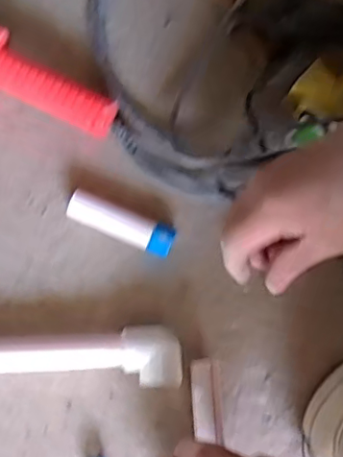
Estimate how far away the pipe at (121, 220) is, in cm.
54.2
